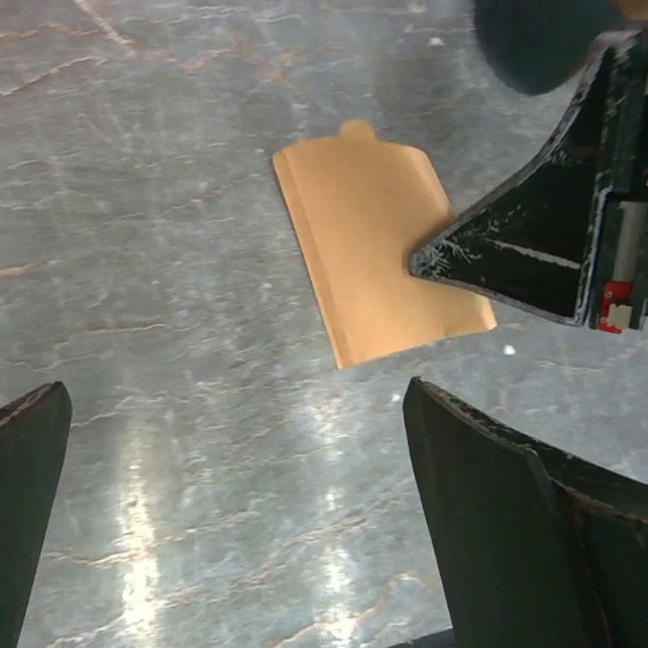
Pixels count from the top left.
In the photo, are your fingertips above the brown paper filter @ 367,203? no
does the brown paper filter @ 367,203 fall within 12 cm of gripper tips no
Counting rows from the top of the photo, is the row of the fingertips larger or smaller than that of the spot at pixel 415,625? smaller
